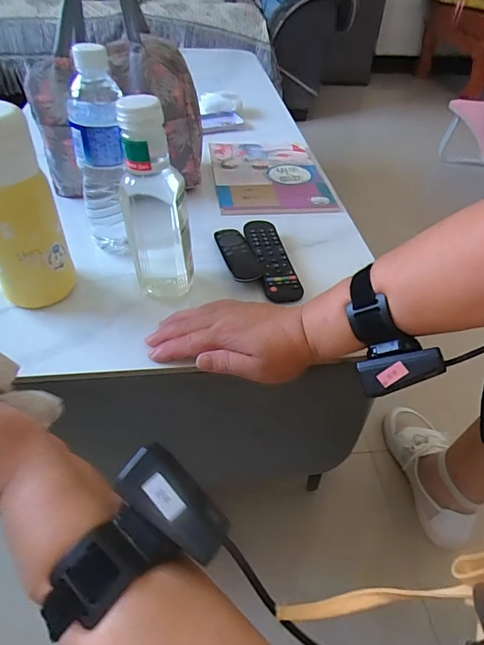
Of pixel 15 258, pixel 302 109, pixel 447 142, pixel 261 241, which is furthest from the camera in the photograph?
pixel 302 109

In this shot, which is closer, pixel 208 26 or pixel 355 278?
pixel 355 278

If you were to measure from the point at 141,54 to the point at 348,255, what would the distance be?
379 millimetres

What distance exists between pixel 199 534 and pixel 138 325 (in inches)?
10.60

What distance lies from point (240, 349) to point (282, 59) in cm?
242.1

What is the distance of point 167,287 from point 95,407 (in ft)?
0.744

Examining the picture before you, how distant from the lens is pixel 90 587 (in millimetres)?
217

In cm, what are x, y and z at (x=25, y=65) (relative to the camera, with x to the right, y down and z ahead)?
(-97.2, -115.7, 193.5)

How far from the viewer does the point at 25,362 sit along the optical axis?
0.418 metres

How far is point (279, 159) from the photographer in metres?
0.798

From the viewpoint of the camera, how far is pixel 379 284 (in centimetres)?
35.5

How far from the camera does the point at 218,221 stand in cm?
63.4

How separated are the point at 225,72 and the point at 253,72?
0.096 m

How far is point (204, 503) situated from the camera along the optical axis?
256mm

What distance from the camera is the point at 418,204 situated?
1914 mm

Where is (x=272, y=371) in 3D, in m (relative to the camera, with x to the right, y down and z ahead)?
(0.028, 0.045, 0.395)

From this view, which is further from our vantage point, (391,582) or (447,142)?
(447,142)

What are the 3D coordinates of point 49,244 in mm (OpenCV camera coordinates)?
(-199, -81, 445)

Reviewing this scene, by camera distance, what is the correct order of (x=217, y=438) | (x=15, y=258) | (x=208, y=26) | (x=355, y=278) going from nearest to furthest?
(x=355, y=278) < (x=15, y=258) < (x=217, y=438) < (x=208, y=26)

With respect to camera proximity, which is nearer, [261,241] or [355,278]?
[355,278]

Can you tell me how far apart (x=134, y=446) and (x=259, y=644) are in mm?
420

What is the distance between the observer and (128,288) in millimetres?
508

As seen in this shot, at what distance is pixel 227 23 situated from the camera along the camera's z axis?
1884 mm
